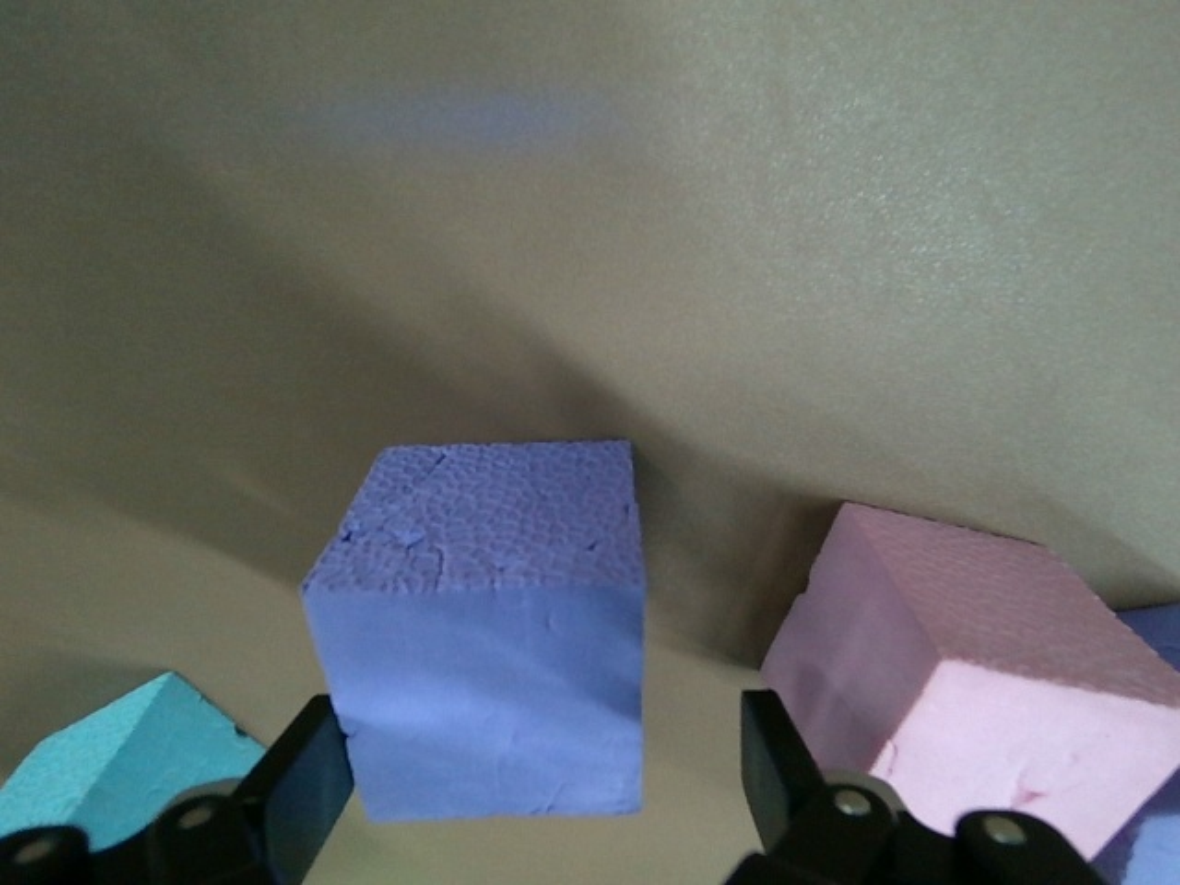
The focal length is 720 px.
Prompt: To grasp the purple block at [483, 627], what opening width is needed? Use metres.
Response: 0.059 metres

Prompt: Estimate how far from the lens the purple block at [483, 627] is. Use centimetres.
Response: 12.6 centimetres

